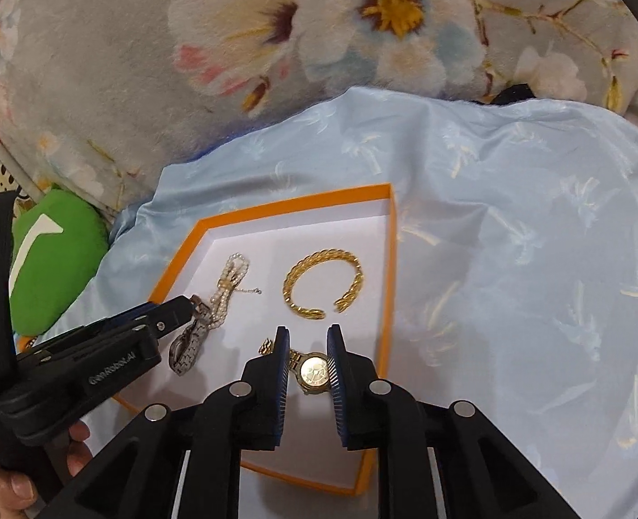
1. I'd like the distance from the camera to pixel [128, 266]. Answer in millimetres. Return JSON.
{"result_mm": 333}
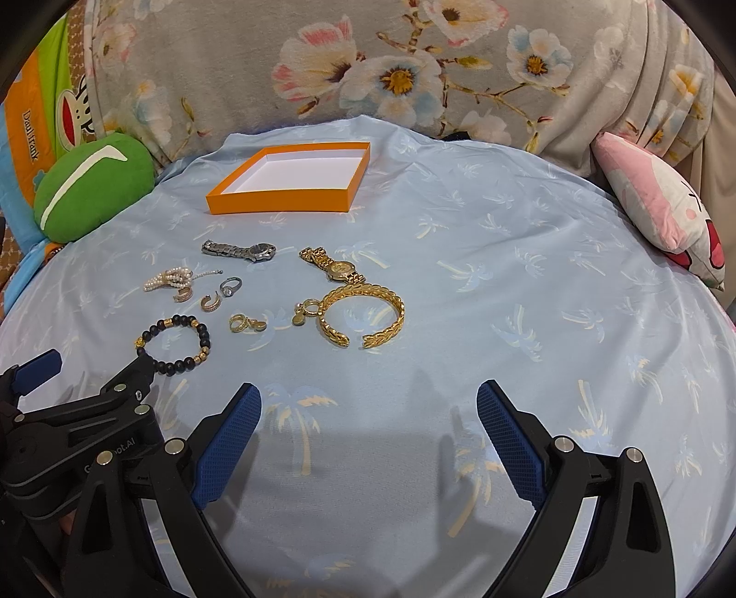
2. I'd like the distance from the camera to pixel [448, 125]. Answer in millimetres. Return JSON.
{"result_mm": 527}
